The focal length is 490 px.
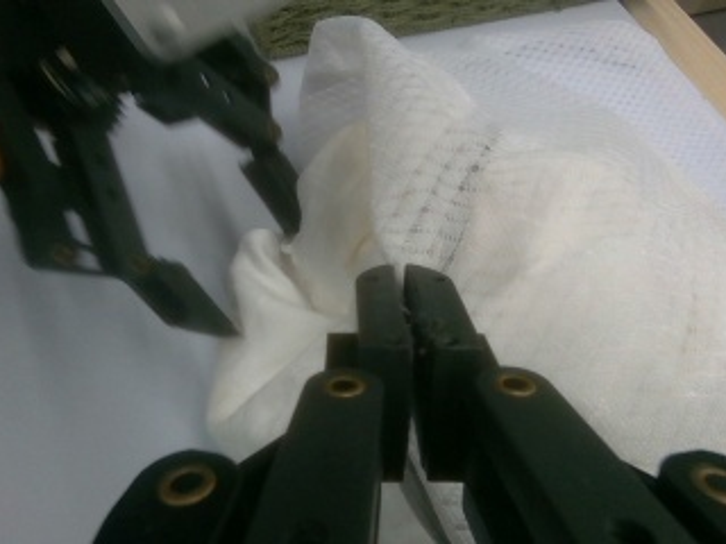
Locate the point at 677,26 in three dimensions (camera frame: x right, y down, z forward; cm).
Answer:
(25.9, -20.3, 40.8)

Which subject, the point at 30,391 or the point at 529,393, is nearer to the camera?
the point at 529,393

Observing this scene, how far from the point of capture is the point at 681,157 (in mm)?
334

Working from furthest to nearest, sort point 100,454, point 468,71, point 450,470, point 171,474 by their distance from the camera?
point 468,71, point 100,454, point 450,470, point 171,474

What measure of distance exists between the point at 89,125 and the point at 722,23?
72.95 inches

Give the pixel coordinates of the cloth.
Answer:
(327, 239)

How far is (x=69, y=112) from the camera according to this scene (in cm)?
14.5

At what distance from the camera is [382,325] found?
85mm

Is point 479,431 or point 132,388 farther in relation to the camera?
point 132,388

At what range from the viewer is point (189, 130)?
0.285 m

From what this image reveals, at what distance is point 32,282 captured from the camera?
0.231 m

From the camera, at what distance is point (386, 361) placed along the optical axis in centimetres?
7.9

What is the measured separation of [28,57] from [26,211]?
0.043 metres

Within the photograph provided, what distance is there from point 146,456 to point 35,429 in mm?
48

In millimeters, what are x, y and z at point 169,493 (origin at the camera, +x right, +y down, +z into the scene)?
(-21, 24, 54)

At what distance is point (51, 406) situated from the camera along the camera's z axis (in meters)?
0.210

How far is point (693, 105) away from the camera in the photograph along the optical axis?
0.357 m

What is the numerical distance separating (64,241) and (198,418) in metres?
0.106
